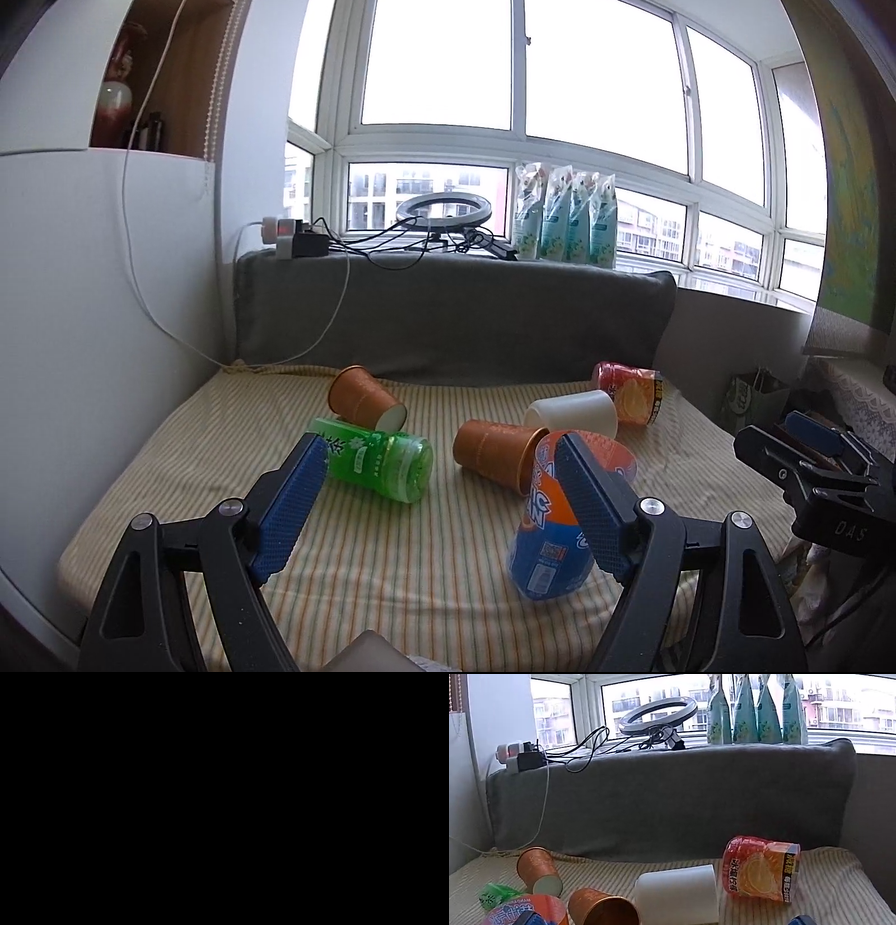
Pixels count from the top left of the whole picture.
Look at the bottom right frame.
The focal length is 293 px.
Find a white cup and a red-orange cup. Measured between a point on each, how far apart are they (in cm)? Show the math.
White cup: at (678, 896), depth ~ 31.8 cm
Red-orange cup: at (761, 876), depth ~ 33.9 cm
Difference in the image plane ~ 10.4 cm
Depth difference = 33.9 - 31.8 = 2.1 cm
Straight-line distance = sqrt(difference in the image plane**2 + depth difference**2) = sqrt(10.4**2 + 2.1**2) = 10.6 cm
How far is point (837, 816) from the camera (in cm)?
48.1
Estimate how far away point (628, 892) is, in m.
0.440
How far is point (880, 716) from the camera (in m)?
0.999
